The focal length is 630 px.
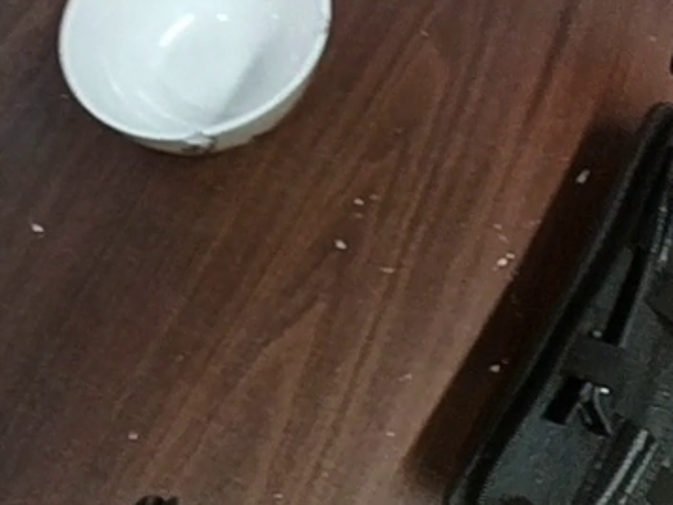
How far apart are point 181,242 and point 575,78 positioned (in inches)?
8.58

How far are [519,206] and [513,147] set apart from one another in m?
0.030

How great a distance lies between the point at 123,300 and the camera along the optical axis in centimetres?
28.7

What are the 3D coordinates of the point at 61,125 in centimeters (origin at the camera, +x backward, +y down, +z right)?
(-30.6, -6.5, -14.4)

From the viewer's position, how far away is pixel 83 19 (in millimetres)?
255

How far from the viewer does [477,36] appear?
31.5cm

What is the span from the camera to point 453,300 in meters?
0.286

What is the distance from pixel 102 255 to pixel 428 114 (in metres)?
0.174

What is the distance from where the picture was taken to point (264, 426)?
10.80 inches

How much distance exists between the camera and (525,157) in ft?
0.985

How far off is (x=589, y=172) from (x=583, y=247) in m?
0.055

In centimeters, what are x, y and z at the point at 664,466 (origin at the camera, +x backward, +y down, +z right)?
(-25.8, 10.1, 15.2)

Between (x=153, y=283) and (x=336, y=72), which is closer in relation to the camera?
(x=153, y=283)

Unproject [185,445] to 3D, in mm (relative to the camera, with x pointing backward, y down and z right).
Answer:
(-272, 88, -67)

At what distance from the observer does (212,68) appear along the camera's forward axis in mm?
302

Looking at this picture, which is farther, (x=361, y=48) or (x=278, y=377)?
(x=361, y=48)

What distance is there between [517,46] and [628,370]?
6.86 inches

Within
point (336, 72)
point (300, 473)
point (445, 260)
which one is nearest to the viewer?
point (300, 473)

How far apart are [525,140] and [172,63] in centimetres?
18.0

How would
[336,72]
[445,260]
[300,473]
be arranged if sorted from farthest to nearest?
[336,72], [445,260], [300,473]

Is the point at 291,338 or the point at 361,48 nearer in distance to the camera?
the point at 291,338

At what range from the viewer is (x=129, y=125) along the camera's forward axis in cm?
23.8

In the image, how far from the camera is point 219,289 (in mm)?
288
